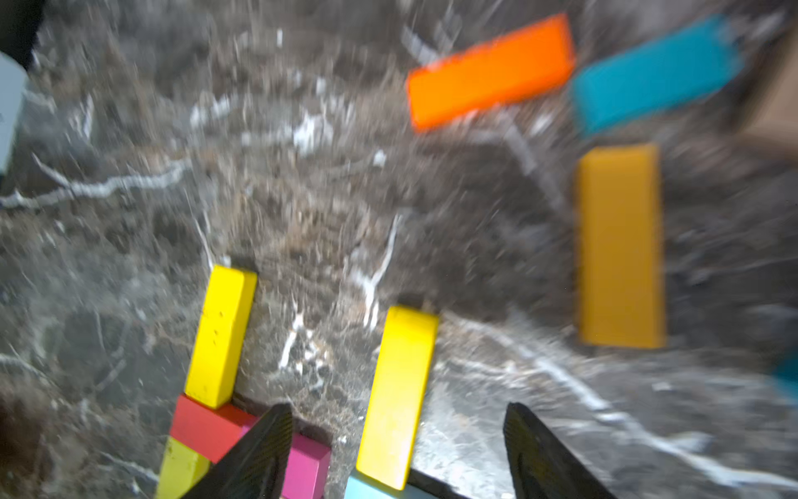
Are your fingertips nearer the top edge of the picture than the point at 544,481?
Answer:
Yes.
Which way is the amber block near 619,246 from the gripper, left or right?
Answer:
Right for the amber block near 619,246.
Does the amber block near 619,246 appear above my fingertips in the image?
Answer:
Yes.
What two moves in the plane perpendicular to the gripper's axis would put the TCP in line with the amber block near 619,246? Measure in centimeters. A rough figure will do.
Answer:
The gripper should go 11 centimeters to the right and 3 centimeters up.
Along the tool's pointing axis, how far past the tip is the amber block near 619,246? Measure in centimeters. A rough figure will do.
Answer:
6 centimeters in the pointing direction.
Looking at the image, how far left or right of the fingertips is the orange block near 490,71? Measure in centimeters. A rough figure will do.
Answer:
Something like 5 centimeters to the right.
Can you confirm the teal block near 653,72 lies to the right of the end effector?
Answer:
yes
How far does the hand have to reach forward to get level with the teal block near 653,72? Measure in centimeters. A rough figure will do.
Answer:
10 centimeters forward.
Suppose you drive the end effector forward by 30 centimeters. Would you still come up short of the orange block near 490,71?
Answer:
no
